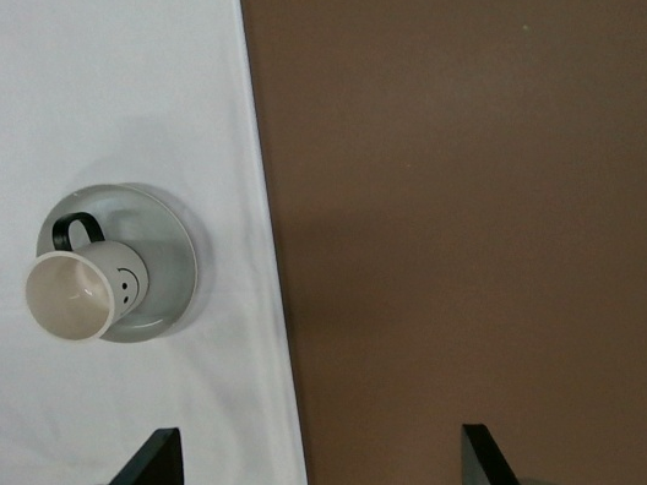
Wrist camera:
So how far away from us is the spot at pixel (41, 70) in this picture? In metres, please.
0.532 metres
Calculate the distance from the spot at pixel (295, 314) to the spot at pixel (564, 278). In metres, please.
0.303 metres
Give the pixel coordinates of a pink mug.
no pink mug in this image
